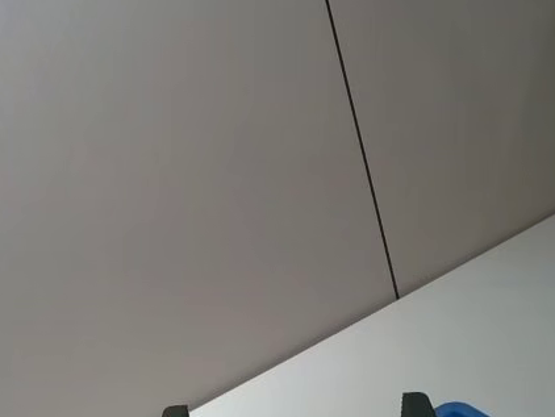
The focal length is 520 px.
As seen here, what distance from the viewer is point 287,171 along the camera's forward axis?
56.8 cm

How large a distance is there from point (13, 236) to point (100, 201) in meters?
0.080

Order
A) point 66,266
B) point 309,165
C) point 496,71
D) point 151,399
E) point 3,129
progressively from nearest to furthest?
point 3,129, point 66,266, point 151,399, point 309,165, point 496,71

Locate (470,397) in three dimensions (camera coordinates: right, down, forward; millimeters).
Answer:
(167, 165, 442)

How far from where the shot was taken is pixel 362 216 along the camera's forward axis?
0.619 metres

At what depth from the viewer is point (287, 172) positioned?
56.8cm

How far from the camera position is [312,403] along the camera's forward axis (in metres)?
0.493

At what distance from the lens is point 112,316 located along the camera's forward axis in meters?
0.493

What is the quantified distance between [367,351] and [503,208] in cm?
31.6

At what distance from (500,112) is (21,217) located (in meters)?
0.592

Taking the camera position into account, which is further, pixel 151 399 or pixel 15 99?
pixel 151 399

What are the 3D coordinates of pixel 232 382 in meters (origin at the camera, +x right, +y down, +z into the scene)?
(-0.050, 0.192, 0.562)

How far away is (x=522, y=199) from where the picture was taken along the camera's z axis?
738 millimetres

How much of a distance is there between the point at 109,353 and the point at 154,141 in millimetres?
210

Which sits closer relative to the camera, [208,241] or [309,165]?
[208,241]

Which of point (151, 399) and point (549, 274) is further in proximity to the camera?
point (549, 274)

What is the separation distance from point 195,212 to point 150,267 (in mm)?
71

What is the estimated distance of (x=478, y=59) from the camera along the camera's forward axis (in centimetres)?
67.0

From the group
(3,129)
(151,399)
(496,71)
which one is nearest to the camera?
(3,129)

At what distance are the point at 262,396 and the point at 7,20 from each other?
0.419 metres

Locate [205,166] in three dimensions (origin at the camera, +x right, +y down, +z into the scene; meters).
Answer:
(-0.072, -0.042, 0.525)

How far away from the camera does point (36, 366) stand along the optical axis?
46.3cm

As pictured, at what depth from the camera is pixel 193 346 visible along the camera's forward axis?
53.6 cm
